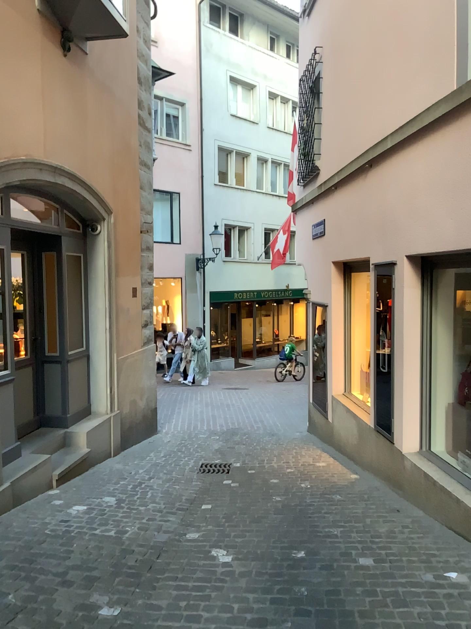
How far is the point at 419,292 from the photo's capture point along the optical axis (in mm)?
4617

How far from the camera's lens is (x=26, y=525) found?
3.83m

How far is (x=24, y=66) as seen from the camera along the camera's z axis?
441 centimetres

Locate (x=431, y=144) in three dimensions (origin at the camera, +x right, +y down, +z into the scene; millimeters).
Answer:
(1506, -1240, 3975)

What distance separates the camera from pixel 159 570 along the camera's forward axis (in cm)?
317

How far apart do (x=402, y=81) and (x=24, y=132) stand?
3.24 m

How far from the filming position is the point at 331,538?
3.63 meters

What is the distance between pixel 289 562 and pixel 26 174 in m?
3.58

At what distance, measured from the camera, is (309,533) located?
3.74m

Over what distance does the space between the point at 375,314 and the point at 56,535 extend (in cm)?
330

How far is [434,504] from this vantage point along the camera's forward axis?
399cm

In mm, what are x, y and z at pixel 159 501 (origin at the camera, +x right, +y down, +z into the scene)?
(-650, 1674, 4508)

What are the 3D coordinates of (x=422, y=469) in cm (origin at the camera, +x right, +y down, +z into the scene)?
(152, 131, 422)

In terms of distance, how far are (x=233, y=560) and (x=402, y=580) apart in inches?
40.4

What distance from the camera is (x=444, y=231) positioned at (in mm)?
3791

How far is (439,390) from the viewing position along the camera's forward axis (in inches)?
180

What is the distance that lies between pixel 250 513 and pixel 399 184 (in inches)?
120
